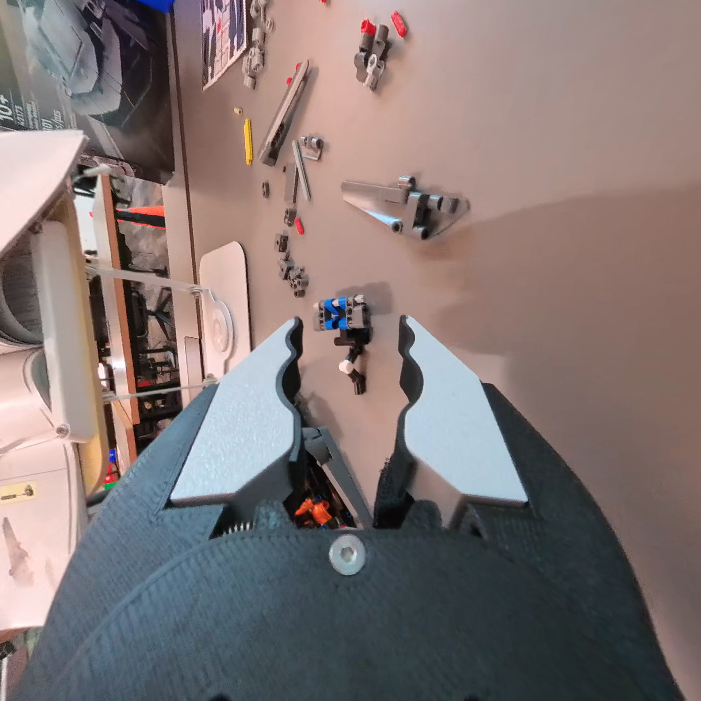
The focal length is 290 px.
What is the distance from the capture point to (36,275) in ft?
0.879

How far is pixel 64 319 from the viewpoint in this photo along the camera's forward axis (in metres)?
0.274

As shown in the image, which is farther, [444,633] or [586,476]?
[586,476]

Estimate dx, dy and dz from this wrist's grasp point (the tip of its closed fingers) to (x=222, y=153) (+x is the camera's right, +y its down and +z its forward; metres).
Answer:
(-0.163, -0.235, 0.222)

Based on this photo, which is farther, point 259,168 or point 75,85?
point 75,85

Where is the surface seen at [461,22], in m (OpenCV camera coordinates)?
(0.057, -0.168, 0.151)

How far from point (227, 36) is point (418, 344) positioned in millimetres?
431

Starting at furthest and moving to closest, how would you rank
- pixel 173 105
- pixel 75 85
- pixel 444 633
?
pixel 173 105 > pixel 75 85 > pixel 444 633

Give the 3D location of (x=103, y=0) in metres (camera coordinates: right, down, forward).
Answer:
(-0.354, -0.502, 0.422)

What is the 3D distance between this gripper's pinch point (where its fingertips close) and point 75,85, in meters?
0.600

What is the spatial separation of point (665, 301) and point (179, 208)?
0.640 metres

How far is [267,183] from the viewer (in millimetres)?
300

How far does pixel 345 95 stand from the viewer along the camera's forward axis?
0.213 m

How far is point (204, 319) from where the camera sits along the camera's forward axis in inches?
18.49

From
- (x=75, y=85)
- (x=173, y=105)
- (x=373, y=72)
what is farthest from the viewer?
(x=173, y=105)

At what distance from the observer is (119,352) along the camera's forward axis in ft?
5.102

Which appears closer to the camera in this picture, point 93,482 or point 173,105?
point 93,482

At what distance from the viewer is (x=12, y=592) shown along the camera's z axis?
26.9cm

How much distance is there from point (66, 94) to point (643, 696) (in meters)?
0.710

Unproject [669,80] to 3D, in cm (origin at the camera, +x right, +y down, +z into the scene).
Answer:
(11.2, -9.5, 10.3)

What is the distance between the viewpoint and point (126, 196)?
13.505 feet

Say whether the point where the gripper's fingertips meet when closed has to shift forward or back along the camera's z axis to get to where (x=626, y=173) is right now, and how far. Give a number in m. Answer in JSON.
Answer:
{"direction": "back", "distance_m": 0.038}

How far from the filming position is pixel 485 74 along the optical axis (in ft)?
0.477

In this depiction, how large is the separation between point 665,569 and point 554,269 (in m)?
0.129

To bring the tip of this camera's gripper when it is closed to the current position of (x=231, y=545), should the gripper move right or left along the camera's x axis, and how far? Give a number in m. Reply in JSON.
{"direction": "left", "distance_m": 0.021}

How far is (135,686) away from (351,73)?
293 mm
